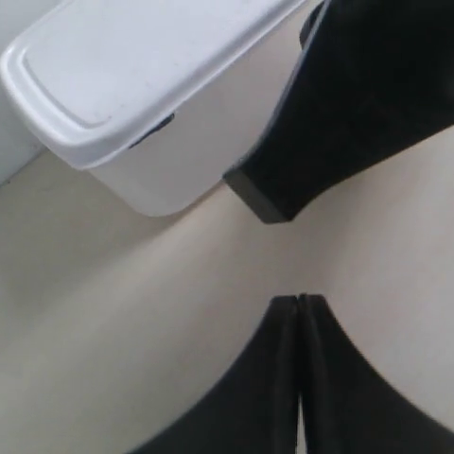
1. How far in the gripper's pointing direction does the container near (x=135, y=57) lie beyond the fingertips?
Around 4.5 inches.
2. Sideways, where's the container near (x=135, y=57) compared to the fingertips?
Left 2.8 inches.
